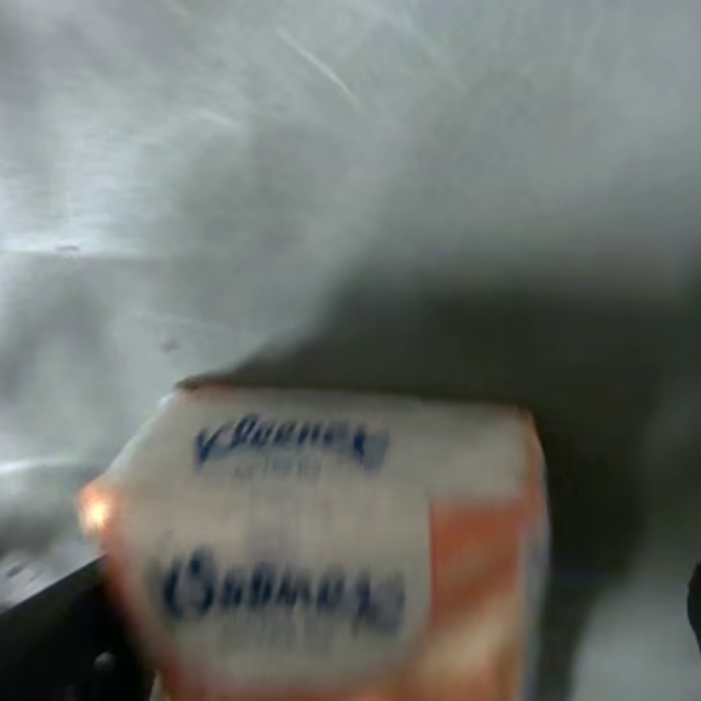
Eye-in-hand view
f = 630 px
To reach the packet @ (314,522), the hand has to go left.
